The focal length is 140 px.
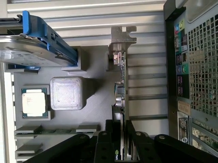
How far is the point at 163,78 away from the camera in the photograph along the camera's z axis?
0.831 feet

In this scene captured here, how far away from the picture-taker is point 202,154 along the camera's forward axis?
0.281 ft

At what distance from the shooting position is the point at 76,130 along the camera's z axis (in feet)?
0.762

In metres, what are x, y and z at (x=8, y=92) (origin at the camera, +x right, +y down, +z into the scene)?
(-0.197, 0.019, 0.261)

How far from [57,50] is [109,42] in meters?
0.133

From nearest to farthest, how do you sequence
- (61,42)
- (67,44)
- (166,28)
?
(61,42)
(67,44)
(166,28)

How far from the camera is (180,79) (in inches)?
8.61

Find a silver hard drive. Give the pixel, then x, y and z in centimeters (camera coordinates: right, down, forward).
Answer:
(27, 56), at (-9.6, -3.2, 15.7)

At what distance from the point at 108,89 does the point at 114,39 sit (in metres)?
0.132

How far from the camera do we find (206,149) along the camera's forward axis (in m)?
0.183

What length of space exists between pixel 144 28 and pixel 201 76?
13.7 cm

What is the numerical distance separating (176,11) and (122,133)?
0.635 ft

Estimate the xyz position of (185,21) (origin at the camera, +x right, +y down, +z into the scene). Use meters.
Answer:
(0.112, -0.091, 0.196)

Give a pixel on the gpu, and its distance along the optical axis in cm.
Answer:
(121, 84), 16.4 cm

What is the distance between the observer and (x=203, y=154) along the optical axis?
0.281 ft

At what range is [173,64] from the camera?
9.08 inches

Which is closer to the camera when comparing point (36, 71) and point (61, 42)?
point (61, 42)

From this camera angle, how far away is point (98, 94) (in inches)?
9.88

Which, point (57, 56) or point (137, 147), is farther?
point (57, 56)
